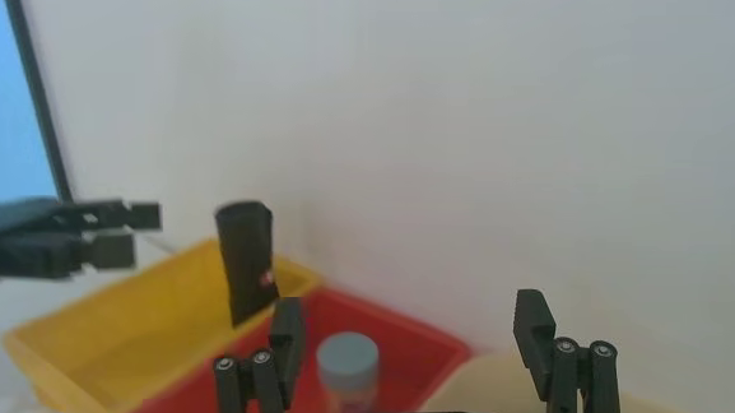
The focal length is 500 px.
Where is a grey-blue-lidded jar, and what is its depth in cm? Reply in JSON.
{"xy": [345, 355], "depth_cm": 39.8}
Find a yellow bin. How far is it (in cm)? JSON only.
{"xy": [102, 355], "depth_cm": 51.0}
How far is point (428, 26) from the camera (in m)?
0.38
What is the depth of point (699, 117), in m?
0.29
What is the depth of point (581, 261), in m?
0.38
